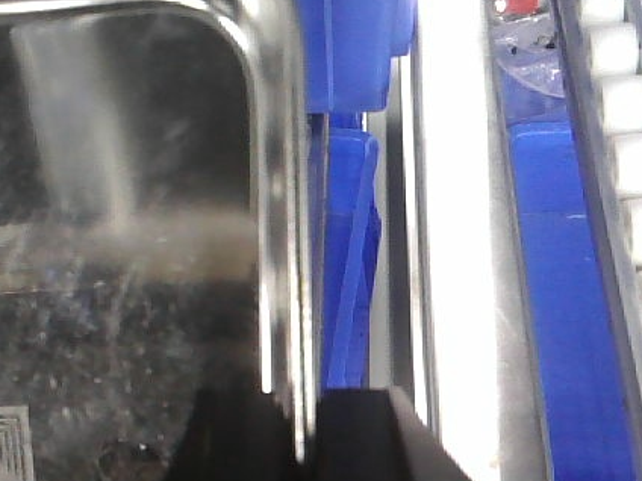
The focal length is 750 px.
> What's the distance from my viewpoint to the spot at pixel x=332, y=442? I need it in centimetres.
Roughly 10.1 centimetres.
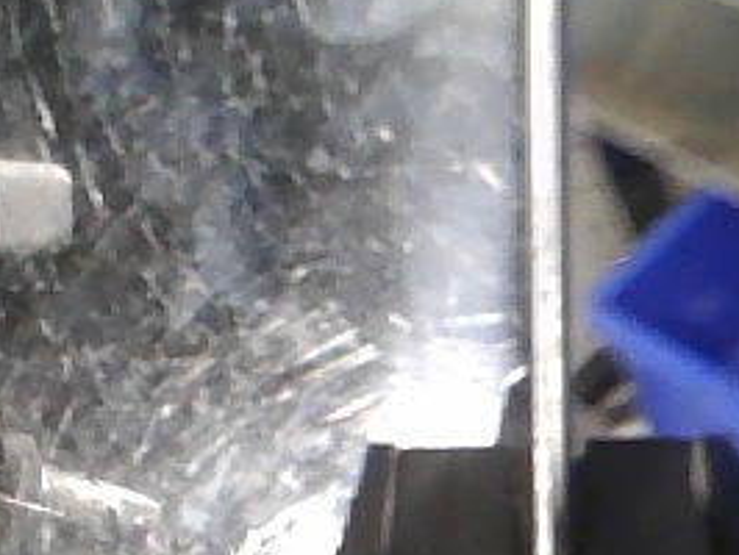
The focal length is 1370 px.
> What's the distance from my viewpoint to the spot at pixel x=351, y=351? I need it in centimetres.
Roughly 17.5 centimetres.
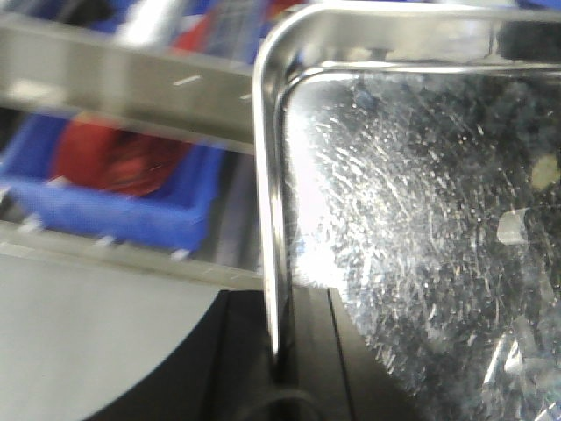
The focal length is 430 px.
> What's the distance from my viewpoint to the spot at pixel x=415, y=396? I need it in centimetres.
Roughly 16.1 centimetres.
